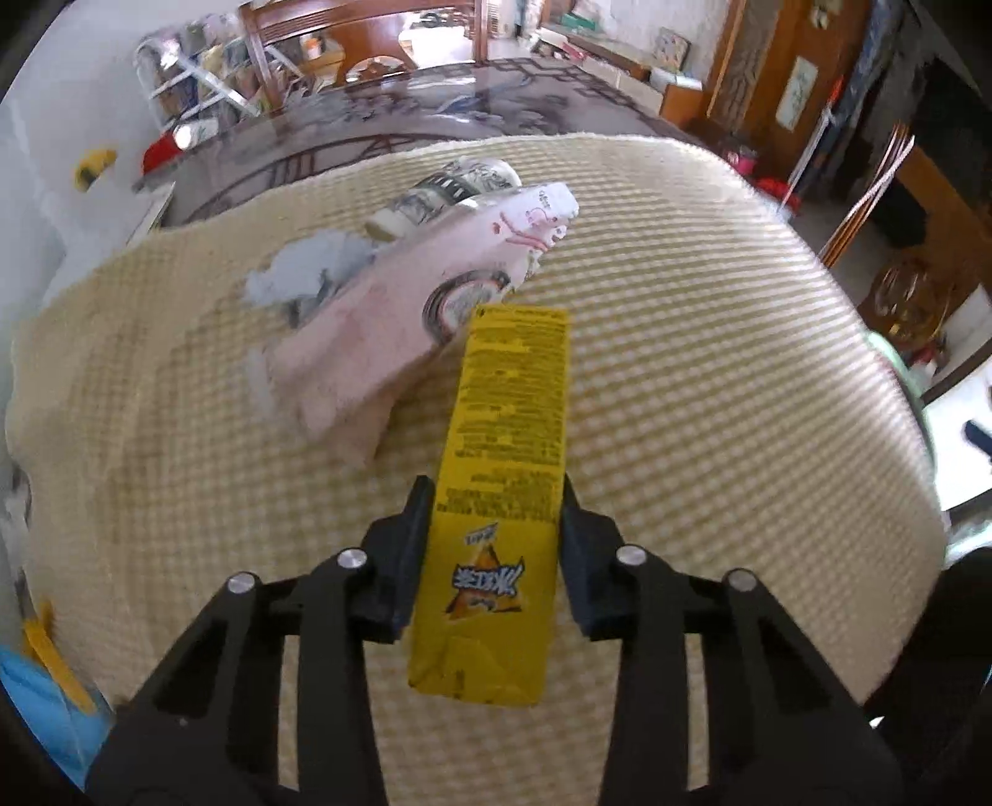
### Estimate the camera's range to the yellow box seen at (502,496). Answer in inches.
4.2 inches

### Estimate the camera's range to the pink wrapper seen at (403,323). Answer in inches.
5.6 inches

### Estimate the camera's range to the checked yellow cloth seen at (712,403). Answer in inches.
7.5 inches

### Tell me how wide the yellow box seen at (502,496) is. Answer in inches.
1.5 inches

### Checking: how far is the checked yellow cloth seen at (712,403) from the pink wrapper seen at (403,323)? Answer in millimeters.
168 millimeters

